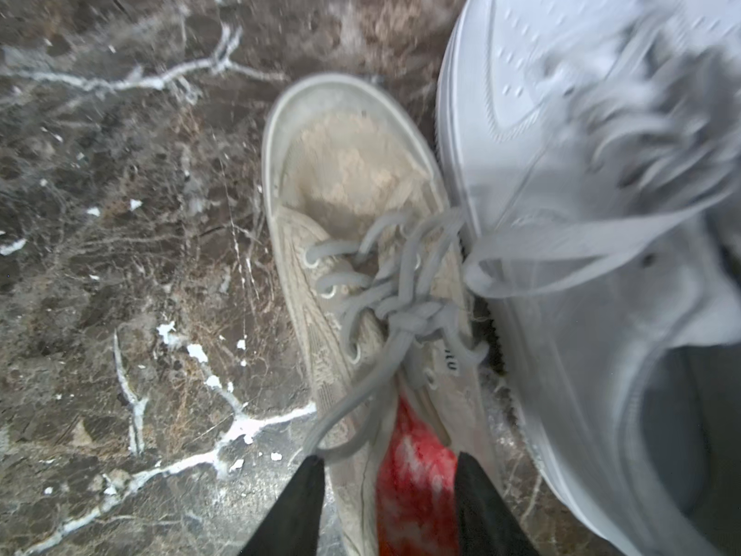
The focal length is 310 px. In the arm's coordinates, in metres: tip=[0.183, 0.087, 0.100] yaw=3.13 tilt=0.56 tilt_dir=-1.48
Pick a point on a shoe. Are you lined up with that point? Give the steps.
Shoe: pixel (597, 140)
Where the gripper would land: (389, 464)
Error right in the picture ≈ 0.070 m
Error up in the picture ≈ 0.098 m
Picture right, in the arm's axes = (cos(yaw), sin(yaw)) = (cos(3.13), sin(3.13)) = (-1.000, 0.012)
Picture up, in the arm's axes = (-sin(yaw), cos(yaw)) = (-0.012, -1.000)
Move = error right * picture right + error up * picture up = 0.070 * (-1.000, 0.012) + 0.098 * (-0.012, -1.000) = (-0.071, -0.097) m
New position = tip + move = (0.183, 0.087) + (-0.071, -0.097) = (0.112, -0.010) m
Length of the move = sqrt((-0.071)^2 + (-0.097)^2) = 0.120 m
Lined up (within 0.02 m)? 0.120 >= 0.02, so no
